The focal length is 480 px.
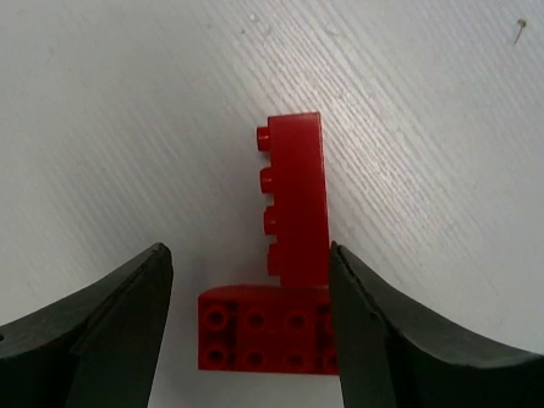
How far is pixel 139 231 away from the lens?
0.686ft

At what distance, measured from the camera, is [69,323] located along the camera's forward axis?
0.277 feet

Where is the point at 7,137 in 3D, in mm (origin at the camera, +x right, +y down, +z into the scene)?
(-115, -29, 207)

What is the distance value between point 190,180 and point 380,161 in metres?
0.081

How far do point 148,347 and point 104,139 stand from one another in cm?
11.1

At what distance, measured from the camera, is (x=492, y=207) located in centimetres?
20.2

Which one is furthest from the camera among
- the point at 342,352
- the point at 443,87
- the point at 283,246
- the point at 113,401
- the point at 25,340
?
the point at 443,87

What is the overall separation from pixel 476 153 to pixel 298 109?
0.076m

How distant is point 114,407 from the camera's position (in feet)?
0.319

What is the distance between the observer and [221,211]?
0.207 metres

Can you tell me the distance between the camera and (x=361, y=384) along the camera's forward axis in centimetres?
10.0

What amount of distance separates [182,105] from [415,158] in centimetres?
10.0

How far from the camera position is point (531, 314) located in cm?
20.7

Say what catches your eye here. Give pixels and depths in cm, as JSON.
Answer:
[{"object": "squarer brick", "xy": [263, 337], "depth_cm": 19.3}, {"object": "white table", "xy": [26, 49], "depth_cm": 20.2}, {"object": "longer brick", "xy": [292, 197], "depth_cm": 17.4}]

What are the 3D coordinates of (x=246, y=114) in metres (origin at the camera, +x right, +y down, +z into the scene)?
(-0.011, -0.038, 0.201)

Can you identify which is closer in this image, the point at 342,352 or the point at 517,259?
the point at 342,352

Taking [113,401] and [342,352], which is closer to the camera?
[113,401]

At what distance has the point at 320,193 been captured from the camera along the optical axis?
0.568 ft
